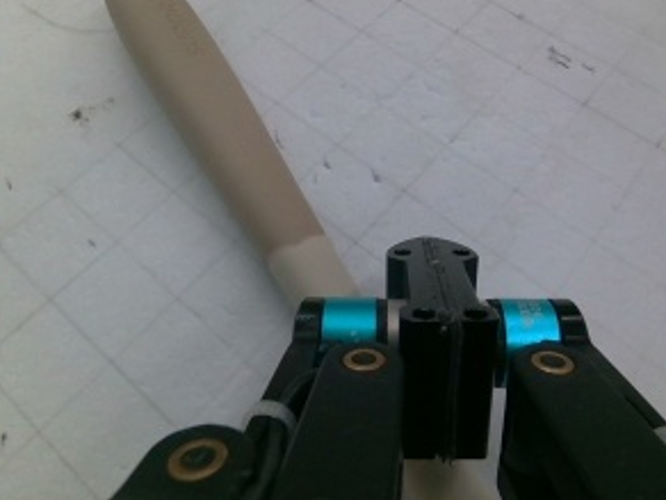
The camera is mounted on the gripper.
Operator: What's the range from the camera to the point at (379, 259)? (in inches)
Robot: 4.9 in
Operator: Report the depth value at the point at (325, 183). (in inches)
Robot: 5.3 in
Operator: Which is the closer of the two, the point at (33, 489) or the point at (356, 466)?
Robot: the point at (356, 466)
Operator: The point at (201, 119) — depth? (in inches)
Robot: 5.0 in
